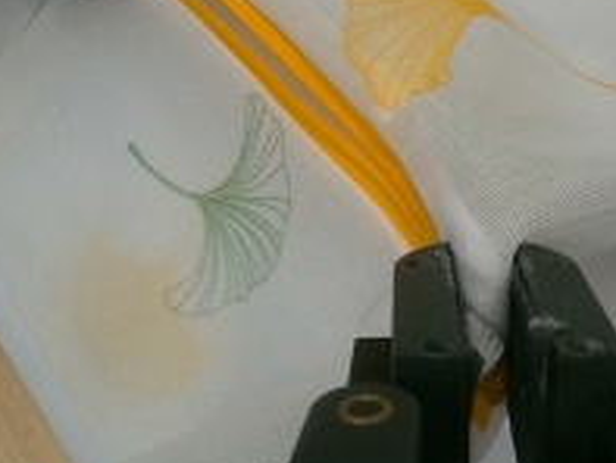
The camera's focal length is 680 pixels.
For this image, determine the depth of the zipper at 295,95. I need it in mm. 183 millimetres
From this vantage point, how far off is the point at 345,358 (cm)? 15.0 centimetres
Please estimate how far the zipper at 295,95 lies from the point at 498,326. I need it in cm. 10.5 centimetres
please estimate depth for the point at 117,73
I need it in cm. 22.0 centimetres
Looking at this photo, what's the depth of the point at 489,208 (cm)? 10.4 centimetres
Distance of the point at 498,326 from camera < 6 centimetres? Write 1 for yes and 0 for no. 0
